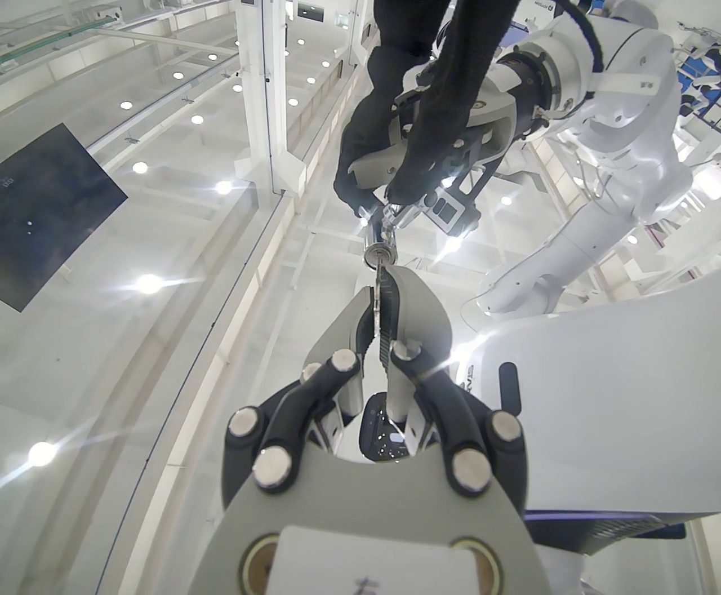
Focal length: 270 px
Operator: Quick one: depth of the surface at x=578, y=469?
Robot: around 25.4cm
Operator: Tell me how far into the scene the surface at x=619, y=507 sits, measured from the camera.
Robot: around 22.9cm
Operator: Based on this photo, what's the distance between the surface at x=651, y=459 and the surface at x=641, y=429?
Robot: around 2.6cm
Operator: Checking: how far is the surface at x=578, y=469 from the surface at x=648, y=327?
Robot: around 16.2cm
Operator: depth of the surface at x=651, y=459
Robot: around 22.2cm
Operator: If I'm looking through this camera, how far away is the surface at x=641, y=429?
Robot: around 23.4cm
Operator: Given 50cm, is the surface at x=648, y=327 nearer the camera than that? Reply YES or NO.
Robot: YES
